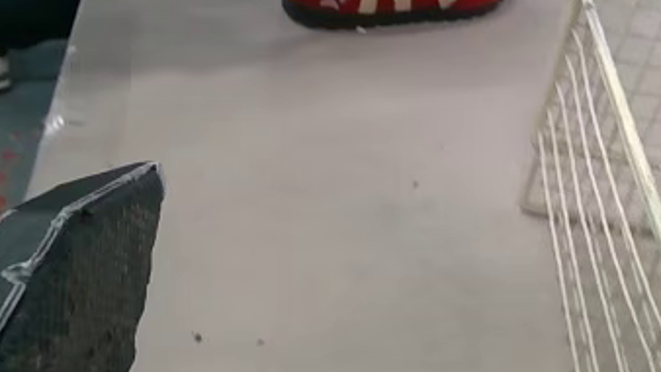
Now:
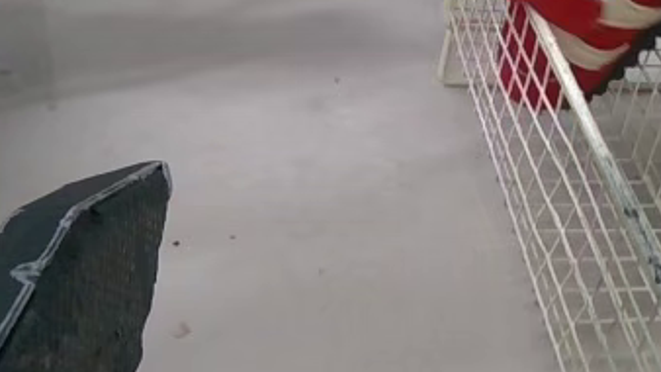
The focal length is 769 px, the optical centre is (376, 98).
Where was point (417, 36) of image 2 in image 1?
[510, 151]
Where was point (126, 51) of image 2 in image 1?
[199, 123]
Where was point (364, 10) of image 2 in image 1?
[457, 116]
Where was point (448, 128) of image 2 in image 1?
[526, 259]
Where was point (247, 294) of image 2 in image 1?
out of view
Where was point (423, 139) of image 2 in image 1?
[494, 268]
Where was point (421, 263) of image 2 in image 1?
out of view
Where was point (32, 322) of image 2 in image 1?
on the gripper
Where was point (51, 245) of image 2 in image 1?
on the gripper
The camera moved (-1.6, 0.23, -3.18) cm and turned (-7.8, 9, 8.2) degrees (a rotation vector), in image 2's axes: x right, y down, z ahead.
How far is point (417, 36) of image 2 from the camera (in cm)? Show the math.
Same point in image 1: (510, 151)
Lens distortion: small
Without the rotation = (510, 151) rotated by (7.8, -9, -8.2) degrees = (387, 35)
Disparity in x = 387 − 417 = -30 px
Pixels from centre = 387 − 376 = 11 px
Depth = (focal length × move right − pixels from centre × move ahead) / disparity = (769 × (-1.6) − 11 × (-3.18)) / (-30) = (-1230.4 − (-34.98)) / (-30) = -1195.42 / (-30) = 39.8 cm
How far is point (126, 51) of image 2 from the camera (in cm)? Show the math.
Same point in image 1: (199, 123)
Lens distortion: small
Without the rotation = (199, 123) rotated by (7.8, -9, -8.2) degrees = (64, 52)
Disparity in x = 64 − 126 = -62 px
Pixels from centre = 64 − 376 = -312 px
Depth = (focal length × move right − pixels from centre × move ahead) / disparity = (769 × (-1.6) − (-312) × (-3.18)) / (-62) = (-1230.4 − 992.16) / (-62) = -2222.56 / (-62) = 35.8 cm
